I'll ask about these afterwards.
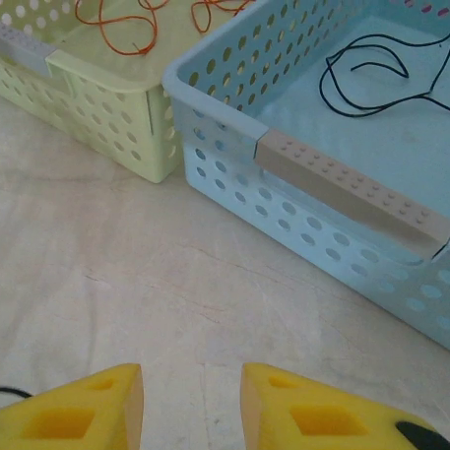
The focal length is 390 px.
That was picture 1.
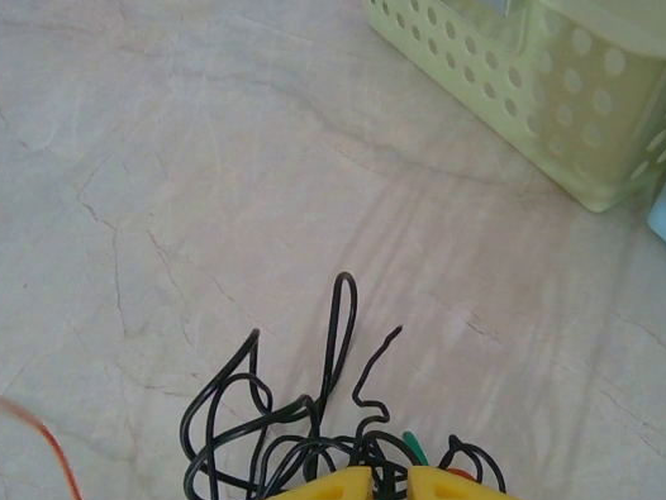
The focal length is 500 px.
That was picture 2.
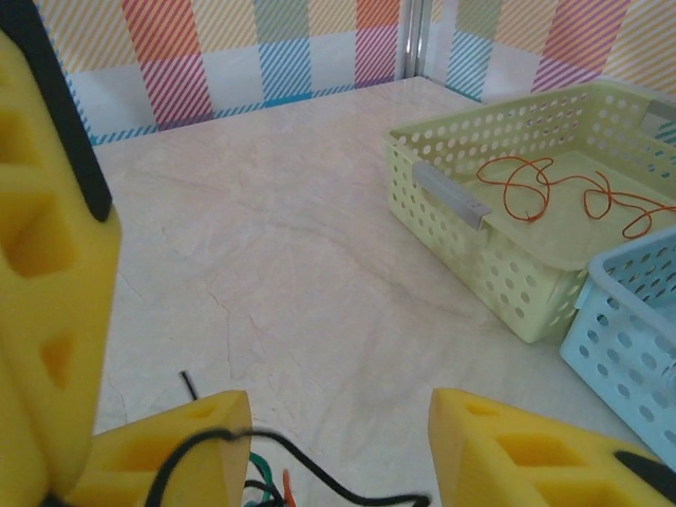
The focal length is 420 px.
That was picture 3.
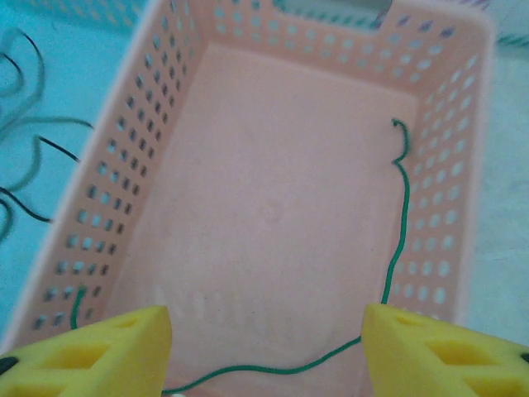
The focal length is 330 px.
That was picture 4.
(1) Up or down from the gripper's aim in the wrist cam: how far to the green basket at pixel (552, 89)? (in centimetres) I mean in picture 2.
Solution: Roughly 6.3 centimetres up.
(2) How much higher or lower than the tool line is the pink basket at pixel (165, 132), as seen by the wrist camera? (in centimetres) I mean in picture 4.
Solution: Estimate: 0.7 centimetres up.
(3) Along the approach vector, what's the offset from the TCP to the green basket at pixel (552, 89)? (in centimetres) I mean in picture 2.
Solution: 13.9 centimetres forward.
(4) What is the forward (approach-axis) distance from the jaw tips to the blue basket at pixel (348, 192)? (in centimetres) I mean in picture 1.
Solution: 7.0 centimetres in the pointing direction.
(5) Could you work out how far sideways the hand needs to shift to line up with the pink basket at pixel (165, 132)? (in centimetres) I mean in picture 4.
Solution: Approximately 7.7 centimetres to the left.
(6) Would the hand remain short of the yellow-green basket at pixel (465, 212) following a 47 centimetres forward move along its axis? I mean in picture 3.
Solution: nope
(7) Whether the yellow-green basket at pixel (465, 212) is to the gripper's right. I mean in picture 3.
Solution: yep
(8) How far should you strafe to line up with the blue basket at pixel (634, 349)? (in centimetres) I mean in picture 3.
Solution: Roughly 15.8 centimetres to the right.
